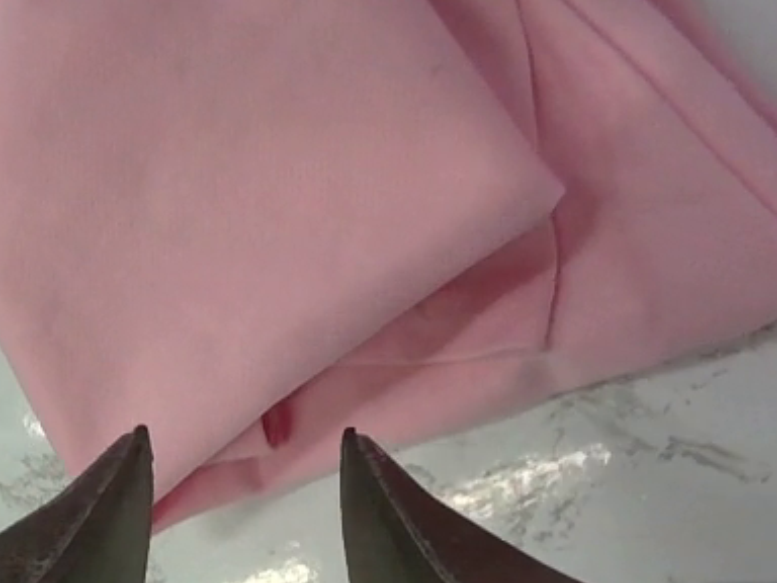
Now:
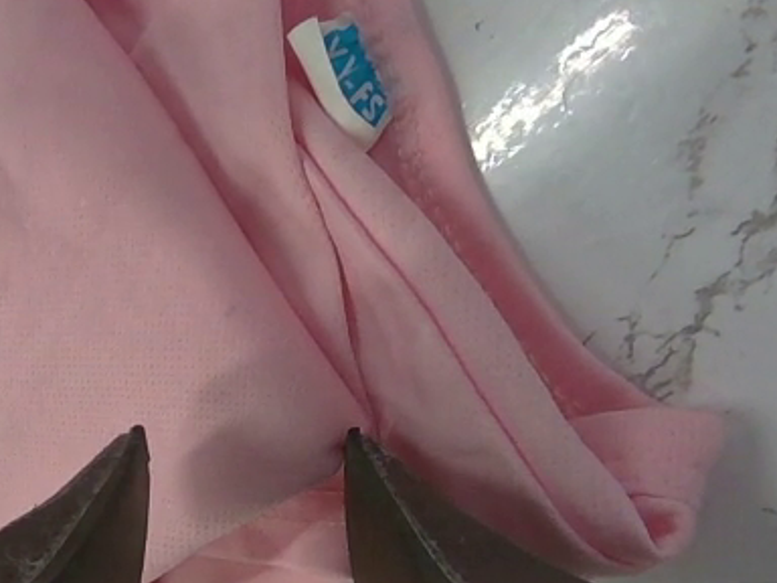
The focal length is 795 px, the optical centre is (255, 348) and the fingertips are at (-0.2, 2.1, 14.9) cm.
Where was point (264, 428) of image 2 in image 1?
[455, 208]
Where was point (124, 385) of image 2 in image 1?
[311, 163]
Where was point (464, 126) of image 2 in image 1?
out of view
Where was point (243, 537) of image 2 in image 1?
[398, 340]
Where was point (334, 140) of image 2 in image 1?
out of view
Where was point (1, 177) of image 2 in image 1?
out of view
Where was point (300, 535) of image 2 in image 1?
[471, 324]
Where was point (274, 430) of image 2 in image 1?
[463, 212]
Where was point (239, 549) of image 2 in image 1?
[394, 352]
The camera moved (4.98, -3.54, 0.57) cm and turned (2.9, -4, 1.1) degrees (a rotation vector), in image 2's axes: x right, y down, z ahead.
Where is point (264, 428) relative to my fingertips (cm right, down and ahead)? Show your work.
In image 1: (455, 208)
Lens distortion: small
Without the rotation = (455, 208) rotated by (-2.9, 4, -1.1) degrees = (511, 242)
Shift in x = 511 - 264 = 247 px
Pixels from centre = 511 - 255 = 256 px
Depth = (focal length * move right - pixels from centre * move ahead) / shift = (795 * 4.98 - 256 * 0.57) / 247 = (3959.1 - 145.92) / 247 = 3813.18 / 247 = 15.4 cm
Right of the camera = (x - centre x) * depth / focal length = (264 - 255) * 15.4 / 795 = 0.2 cm
Down from the camera = (y - centre y) * depth / focal length = (428 - 348) * 15.4 / 795 = 1.5 cm
Offset = (right, down, depth) - fingertips = (0.2, 1.5, 15.4) - (-0.2, 2.1, 14.9) = (0.4, -0.6, 0.5) cm
Between the fingers? maybe
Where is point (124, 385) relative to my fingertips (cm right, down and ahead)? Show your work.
In image 1: (311, 163)
Lens distortion: small
Without the rotation = (311, 163) rotated by (-2.9, 4, -1.1) degrees = (363, 202)
Shift in x = 363 - 124 = 239 px
Pixels from centre = 363 - 255 = 108 px
Depth = (focal length * move right - pixels from centre * move ahead) / shift = (795 * 4.98 - 108 * 0.57) / 239 = (3959.1 - 61.56) / 239 = 3897.54 / 239 = 16.3 cm
Right of the camera = (x - centre x) * depth / focal length = (124 - 255) * 16.3 / 795 = -2.7 cm
Down from the camera = (y - centre y) * depth / focal length = (385 - 348) * 16.3 / 795 = 0.8 cm
Offset = (right, down, depth) - fingertips = (-2.7, 0.8, 16.3) - (-0.2, 2.1, 14.9) = (-2.5, -1.3, 1.4) cm
Between the fingers? no
